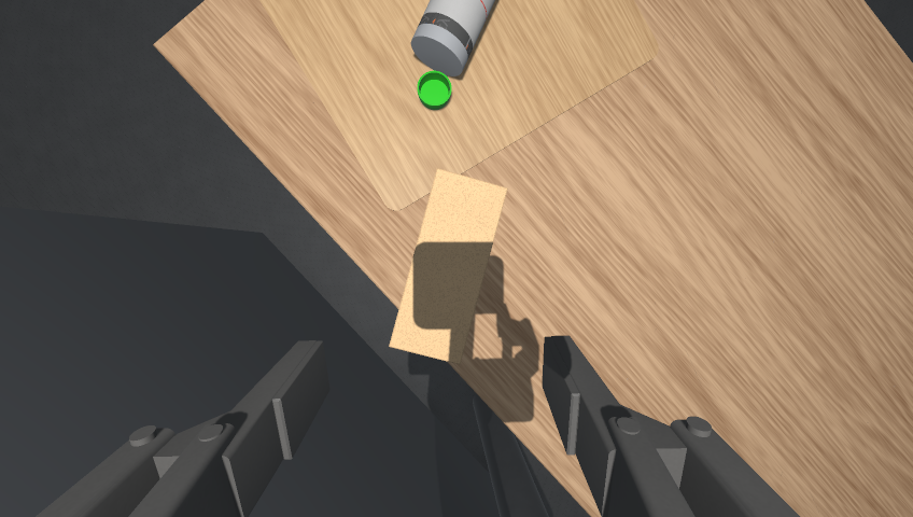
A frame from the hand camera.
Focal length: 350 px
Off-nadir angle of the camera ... 4°
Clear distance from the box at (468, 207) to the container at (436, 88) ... 11.6 centimetres
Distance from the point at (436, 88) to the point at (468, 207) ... 26.1 centimetres
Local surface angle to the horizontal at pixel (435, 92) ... 0°
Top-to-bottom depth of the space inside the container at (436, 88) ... 1.5 centimetres
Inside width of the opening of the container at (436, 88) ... 3.7 centimetres
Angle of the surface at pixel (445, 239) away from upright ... 90°
